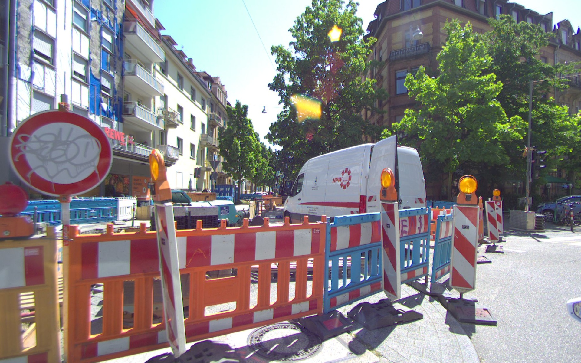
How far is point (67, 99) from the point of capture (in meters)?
15.7

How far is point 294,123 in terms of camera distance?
77.1 feet

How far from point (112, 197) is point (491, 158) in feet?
51.2

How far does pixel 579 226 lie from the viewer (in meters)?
13.5

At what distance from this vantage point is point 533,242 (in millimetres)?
8965

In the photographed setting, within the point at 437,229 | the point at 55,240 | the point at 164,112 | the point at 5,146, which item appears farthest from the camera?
the point at 164,112

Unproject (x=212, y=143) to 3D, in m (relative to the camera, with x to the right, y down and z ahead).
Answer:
(-11.63, -5.65, 43.38)

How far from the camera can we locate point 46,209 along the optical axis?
10.9 metres

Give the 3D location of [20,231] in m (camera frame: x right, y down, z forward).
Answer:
(-8.87, 1.49, 9.69)

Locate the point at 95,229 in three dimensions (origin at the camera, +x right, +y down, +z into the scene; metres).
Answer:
(-7.83, 1.76, 11.81)

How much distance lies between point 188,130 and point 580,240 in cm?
3439

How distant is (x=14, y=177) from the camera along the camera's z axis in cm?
1247

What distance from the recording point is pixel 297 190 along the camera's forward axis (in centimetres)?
1090

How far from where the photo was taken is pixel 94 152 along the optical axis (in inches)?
84.8

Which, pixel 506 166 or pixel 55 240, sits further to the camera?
pixel 506 166

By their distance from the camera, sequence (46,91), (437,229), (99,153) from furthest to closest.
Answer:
(46,91)
(437,229)
(99,153)

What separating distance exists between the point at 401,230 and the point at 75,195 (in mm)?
3179

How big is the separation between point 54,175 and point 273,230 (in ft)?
31.1

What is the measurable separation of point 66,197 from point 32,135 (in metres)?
13.6

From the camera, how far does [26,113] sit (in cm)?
1319

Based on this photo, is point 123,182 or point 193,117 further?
point 193,117

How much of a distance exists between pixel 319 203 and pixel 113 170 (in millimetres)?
6991

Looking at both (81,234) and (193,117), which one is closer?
(81,234)
